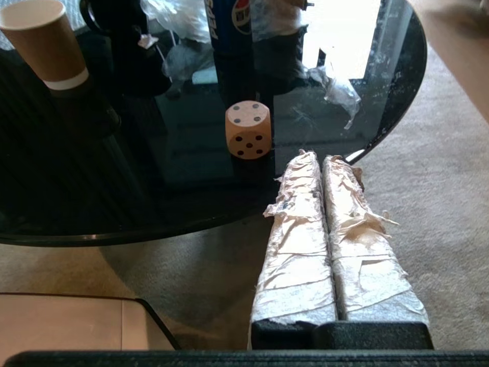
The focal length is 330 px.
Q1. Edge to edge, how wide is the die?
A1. 2.0in wide.

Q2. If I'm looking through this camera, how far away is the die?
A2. Maybe 13.7in.

